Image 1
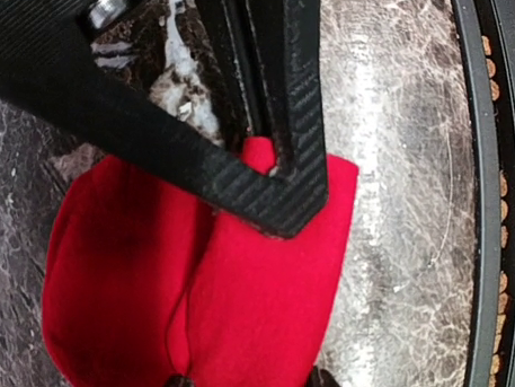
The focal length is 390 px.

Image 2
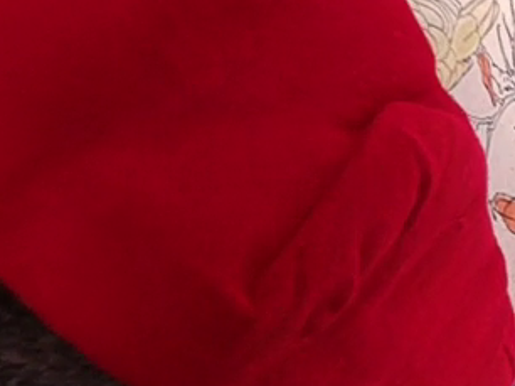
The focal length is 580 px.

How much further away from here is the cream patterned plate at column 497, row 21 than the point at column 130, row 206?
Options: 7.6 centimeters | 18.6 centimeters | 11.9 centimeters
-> 11.9 centimeters
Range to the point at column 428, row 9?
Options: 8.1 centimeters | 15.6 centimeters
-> 15.6 centimeters
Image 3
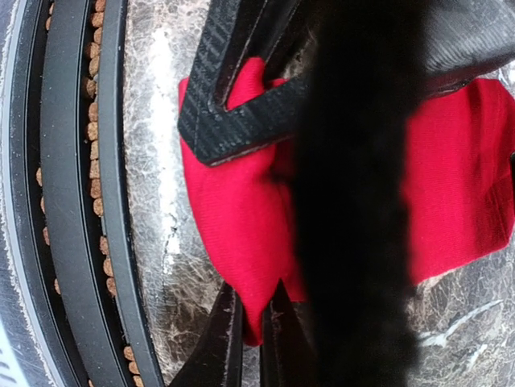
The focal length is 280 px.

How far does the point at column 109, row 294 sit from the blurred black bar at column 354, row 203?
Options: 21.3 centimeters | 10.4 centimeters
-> 10.4 centimeters
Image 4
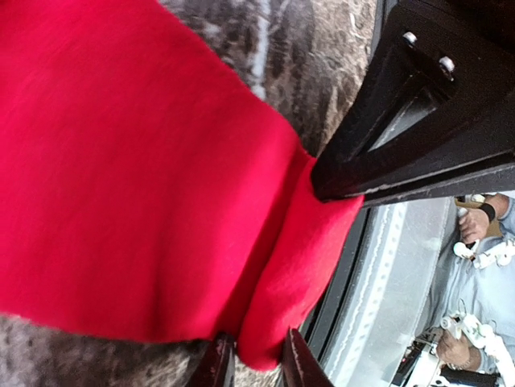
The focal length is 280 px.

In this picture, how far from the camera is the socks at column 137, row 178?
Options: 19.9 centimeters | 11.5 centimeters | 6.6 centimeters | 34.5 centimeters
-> 6.6 centimeters
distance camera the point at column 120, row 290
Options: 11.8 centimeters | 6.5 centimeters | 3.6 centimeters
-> 6.5 centimeters
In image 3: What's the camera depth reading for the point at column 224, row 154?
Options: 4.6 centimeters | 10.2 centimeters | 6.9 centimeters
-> 6.9 centimeters
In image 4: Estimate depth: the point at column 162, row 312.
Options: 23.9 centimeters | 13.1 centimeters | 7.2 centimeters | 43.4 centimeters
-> 7.2 centimeters
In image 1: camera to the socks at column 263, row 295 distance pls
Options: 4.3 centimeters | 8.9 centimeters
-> 8.9 centimeters
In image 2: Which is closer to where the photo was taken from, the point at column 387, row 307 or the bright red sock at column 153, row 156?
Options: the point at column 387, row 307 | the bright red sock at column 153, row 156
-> the bright red sock at column 153, row 156
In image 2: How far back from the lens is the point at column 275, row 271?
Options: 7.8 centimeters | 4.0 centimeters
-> 7.8 centimeters
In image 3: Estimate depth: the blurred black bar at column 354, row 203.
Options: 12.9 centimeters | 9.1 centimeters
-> 9.1 centimeters
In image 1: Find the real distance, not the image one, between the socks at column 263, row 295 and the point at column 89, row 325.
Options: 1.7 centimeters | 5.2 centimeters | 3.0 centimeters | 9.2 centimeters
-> 5.2 centimeters
